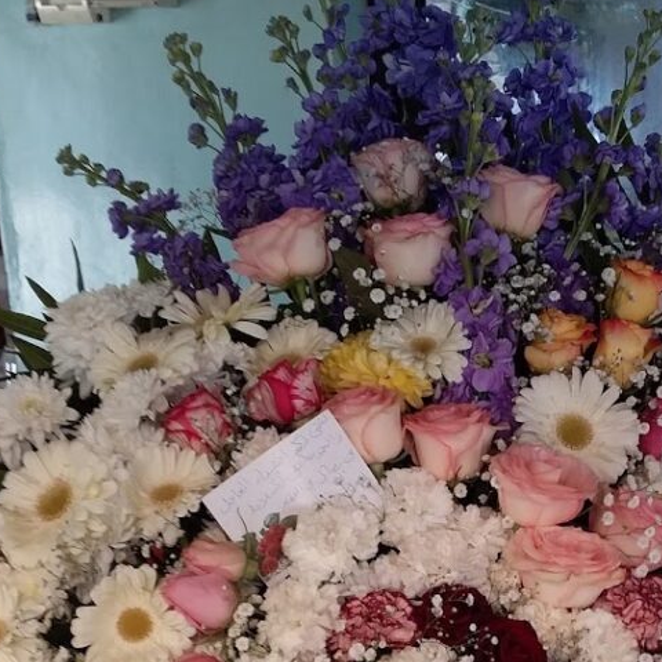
<question>How long is the yellow chrysanthemum at x=370, y=370 please, in centimetres? Tell me briefly.</question>
<answer>The longest side of the yellow chrysanthemum at x=370, y=370 is approximately 7 cm.</answer>
<question>What is the maximum extent of the handwritten note card at x=293, y=479, in centimetres? Tell me briefly.</question>
<answer>At its longest, the handwritten note card at x=293, y=479 measures roughly 10 cm.</answer>
<question>Quick question, how long is the pink rose at x=563, y=564, in centimetres? Tell me briefly.</question>
<answer>Along its longest axis, the pink rose at x=563, y=564 measures 7 cm.</answer>
<question>Please report the distance between the lens and the handwritten note card at x=293, y=479. Report lengths in centimetres. Tell me briefly.</question>
<answer>The distance from the camera to the handwritten note card at x=293, y=479 is 123 cm.</answer>
